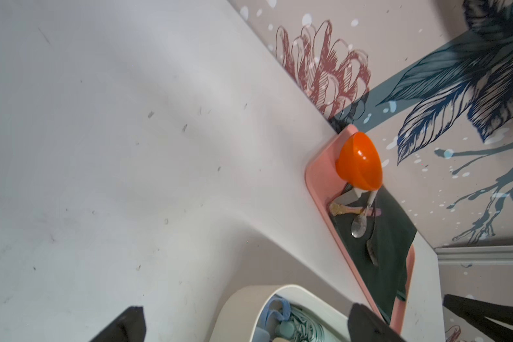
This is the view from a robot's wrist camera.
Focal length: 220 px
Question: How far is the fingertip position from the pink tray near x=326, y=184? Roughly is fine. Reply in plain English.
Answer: The distance from the fingertips to the pink tray is 37 cm.

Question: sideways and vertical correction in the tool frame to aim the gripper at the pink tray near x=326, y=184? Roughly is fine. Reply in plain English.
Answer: Aligning the claw with the pink tray near x=326, y=184 in the gripper frame takes 15 cm right and 9 cm down.

